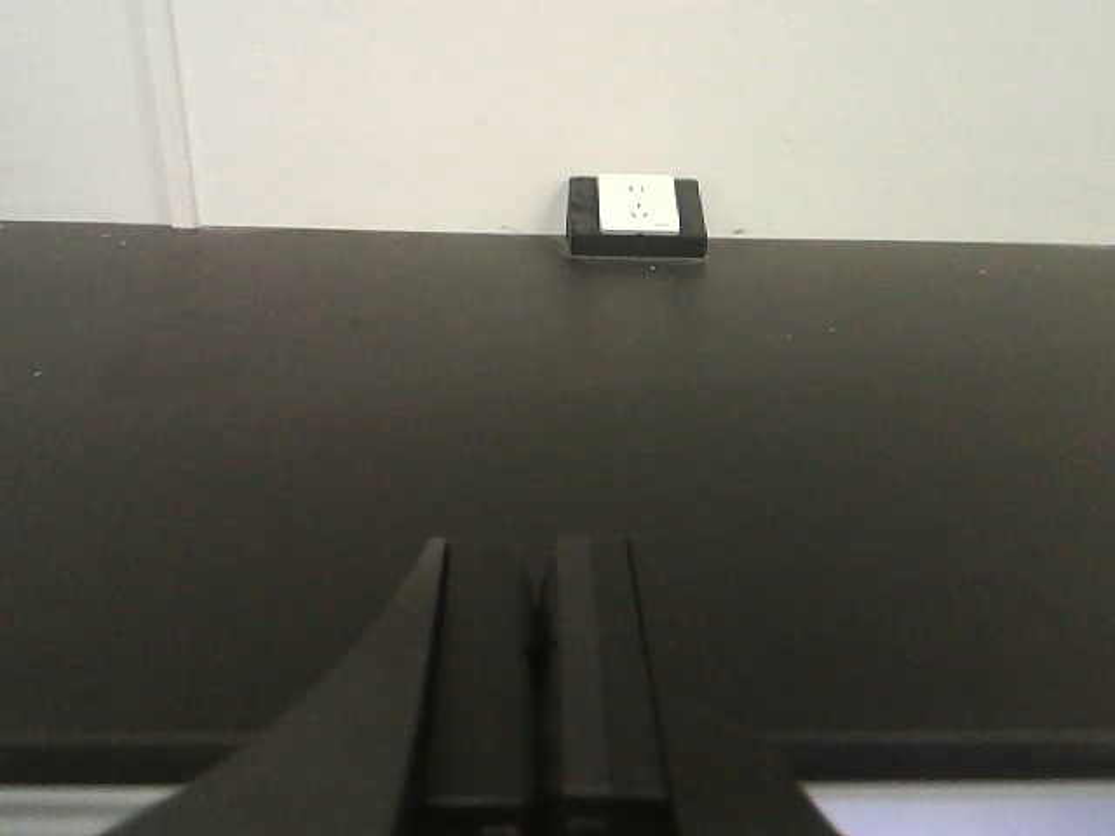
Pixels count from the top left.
width of the outlet box at [636, 201]	8 centimetres
distance camera to the outlet box at [636, 201]	93 centimetres
